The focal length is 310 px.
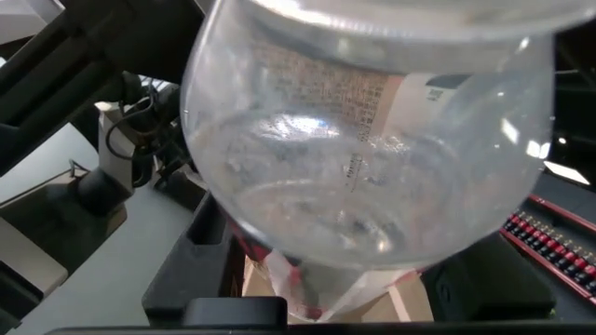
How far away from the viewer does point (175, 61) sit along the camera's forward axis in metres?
0.220

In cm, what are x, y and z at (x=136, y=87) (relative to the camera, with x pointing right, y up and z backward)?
(-27.8, 13.7, -52.2)

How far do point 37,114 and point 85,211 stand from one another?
0.431m

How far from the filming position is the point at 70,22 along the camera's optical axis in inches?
7.42

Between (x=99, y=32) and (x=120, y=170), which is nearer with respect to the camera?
(x=99, y=32)

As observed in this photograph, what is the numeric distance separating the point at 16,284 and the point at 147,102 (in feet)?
1.055

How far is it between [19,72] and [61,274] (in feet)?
1.334

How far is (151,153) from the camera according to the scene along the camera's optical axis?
0.537 m

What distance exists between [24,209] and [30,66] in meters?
0.411

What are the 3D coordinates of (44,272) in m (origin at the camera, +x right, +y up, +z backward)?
(-0.384, -0.161, -0.456)

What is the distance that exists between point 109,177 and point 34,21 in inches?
10.74

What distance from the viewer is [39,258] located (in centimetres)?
46.2

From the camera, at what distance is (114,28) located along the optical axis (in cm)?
19.1

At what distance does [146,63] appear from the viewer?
0.692 feet

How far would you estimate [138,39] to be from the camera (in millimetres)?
200

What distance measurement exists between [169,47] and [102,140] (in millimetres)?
402

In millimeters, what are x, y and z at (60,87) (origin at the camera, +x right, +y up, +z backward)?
(-163, 54, -207)

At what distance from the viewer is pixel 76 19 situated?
7.38 inches

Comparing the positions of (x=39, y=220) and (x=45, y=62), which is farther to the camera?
(x=39, y=220)

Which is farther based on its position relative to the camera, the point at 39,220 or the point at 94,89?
the point at 39,220

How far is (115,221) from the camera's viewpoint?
61.1cm
